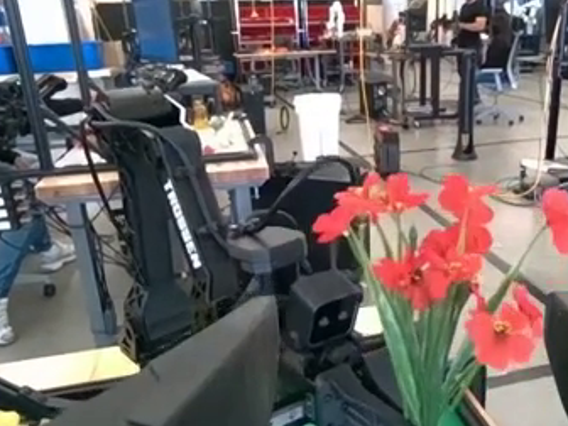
Operator: what is distance between the spot at pixel column 308, row 286 and the spot at pixel column 34, row 134
In metres, please. No need to be exact. Format: JSON
Robot: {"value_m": 1.8}
Operator: I want to know how far the spot at pixel column 497, row 132 is from the camera. In metres, please. No need to be exact. Format: JSON
Robot: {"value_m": 5.4}
Operator: For this image, determine the depth of the spot at pixel column 230, row 129. In metres, please. No need to be exact. Format: JSON
Robot: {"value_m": 2.6}
Operator: Distance of the spot at pixel column 166, row 117 from the lens (metres)? No need to be exact. Format: JSON
Robot: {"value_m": 0.6}
Operator: For this image, determine the depth of the spot at pixel column 239, row 389. In metres, please. No need to be exact. Format: JSON
Robot: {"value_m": 0.1}
